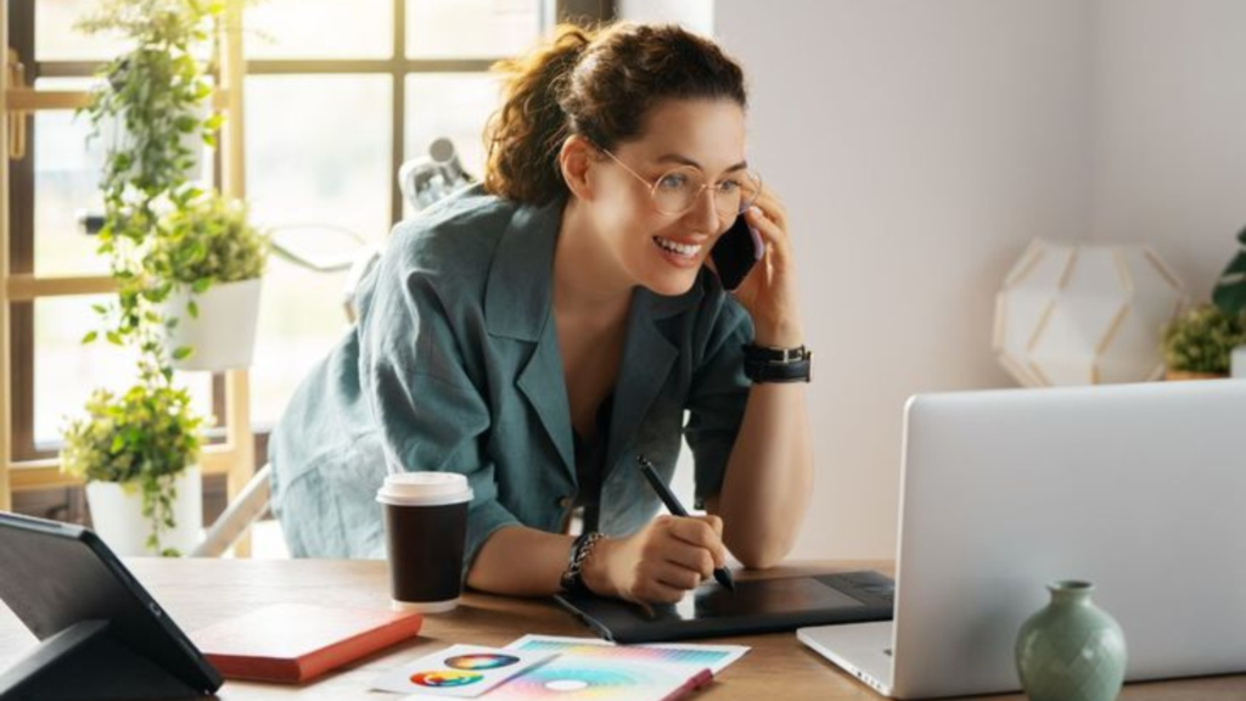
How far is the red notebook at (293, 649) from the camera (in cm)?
162.0
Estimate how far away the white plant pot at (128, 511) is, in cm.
343.0
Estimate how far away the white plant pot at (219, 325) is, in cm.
340.6
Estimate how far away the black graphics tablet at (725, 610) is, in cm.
177.3
